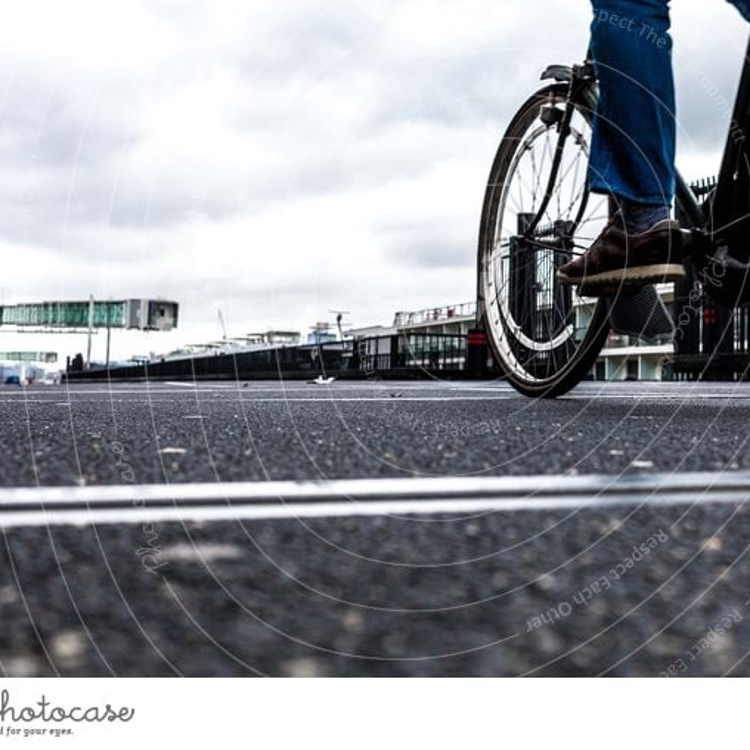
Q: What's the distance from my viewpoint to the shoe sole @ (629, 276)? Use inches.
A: 108.1 inches.
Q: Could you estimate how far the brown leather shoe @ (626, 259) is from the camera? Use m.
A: 2.760 meters.
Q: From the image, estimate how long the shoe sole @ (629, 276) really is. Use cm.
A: 25.9 centimeters.
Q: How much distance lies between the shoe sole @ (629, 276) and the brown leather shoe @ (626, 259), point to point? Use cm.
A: 4.0 centimeters.
